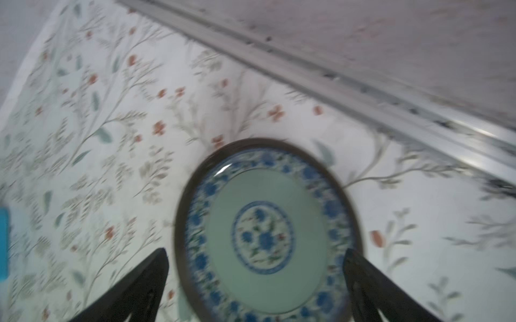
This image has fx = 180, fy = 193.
What is the distance between the camera and the plate at (x=265, y=236)? Reply in plain English.
The depth is 15.2 cm.
how much left or right till im lined up with the plate at (x=265, y=236)
Reply in plain English.
0.7 cm right or so.
